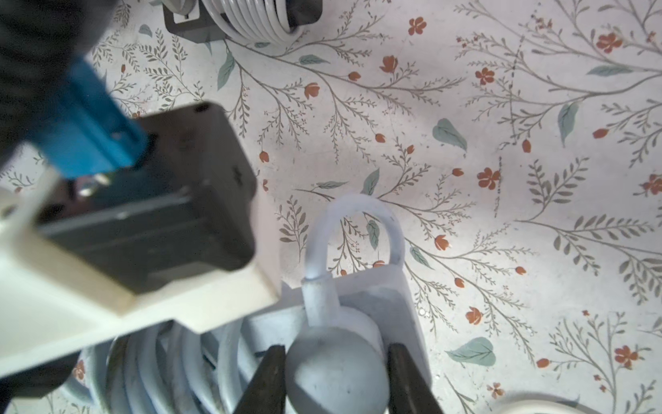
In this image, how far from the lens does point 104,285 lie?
56mm

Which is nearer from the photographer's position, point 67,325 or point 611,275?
point 67,325

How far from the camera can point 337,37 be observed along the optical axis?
26.0cm

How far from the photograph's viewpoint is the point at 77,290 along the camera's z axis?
52 millimetres

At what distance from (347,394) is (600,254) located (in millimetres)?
221

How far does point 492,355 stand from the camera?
0.198 metres

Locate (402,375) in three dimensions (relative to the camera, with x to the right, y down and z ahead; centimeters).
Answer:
(2.1, 4.6, 7.8)

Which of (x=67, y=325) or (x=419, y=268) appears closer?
(x=67, y=325)

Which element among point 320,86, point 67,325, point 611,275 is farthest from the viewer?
point 320,86

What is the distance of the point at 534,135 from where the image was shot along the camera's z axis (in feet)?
0.688

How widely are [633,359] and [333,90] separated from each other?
29.5 cm

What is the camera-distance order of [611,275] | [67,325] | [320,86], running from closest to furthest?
1. [67,325]
2. [611,275]
3. [320,86]

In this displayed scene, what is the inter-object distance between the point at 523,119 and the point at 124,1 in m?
0.453

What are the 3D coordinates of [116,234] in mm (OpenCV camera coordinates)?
(-39, 5, 50)

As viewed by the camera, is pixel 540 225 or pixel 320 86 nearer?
pixel 540 225

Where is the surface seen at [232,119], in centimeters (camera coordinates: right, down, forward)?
(-10.0, -8.3, 27.6)

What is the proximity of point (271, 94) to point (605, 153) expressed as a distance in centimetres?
28.2

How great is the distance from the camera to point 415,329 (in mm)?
93

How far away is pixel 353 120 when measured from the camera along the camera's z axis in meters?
0.246

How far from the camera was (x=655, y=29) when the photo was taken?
0.653ft

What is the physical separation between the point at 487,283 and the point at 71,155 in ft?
0.778

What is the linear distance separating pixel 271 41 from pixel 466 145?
0.632 feet

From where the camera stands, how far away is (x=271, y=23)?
22.5cm
